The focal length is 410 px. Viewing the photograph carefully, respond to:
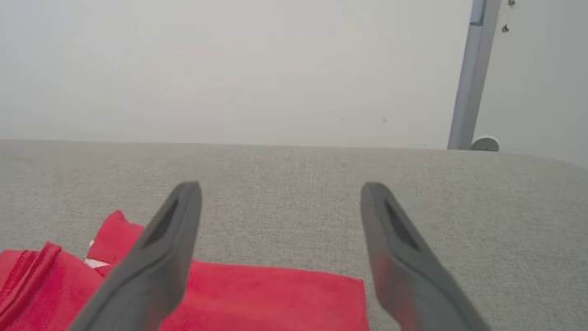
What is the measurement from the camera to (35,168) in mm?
422

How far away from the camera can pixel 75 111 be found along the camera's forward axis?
679 mm

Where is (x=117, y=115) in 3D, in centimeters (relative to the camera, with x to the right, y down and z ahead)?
(-30.3, -8.5, 67.7)

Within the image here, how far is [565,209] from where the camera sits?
0.362 m

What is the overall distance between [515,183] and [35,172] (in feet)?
1.585

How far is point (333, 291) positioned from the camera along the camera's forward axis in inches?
9.88

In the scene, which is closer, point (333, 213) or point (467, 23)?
point (333, 213)

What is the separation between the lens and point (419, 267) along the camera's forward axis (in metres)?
0.080

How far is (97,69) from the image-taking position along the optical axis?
0.632 m

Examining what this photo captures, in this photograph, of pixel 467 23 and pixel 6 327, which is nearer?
pixel 6 327

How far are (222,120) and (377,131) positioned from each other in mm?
253

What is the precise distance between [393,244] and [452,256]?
0.249m

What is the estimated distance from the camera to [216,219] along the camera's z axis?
0.342 meters

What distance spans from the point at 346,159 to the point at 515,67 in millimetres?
387

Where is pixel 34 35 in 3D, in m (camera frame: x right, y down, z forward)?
(-0.416, -0.206, 0.608)

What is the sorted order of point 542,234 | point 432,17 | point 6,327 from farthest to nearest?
point 432,17 → point 542,234 → point 6,327

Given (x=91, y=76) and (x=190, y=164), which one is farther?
(x=91, y=76)

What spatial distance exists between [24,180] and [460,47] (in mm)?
565

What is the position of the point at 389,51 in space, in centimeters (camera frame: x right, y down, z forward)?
(13.8, -16.4, 57.8)

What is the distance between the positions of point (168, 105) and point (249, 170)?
313 mm

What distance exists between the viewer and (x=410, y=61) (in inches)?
22.93

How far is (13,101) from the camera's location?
0.679m

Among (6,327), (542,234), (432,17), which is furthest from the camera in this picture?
(432,17)
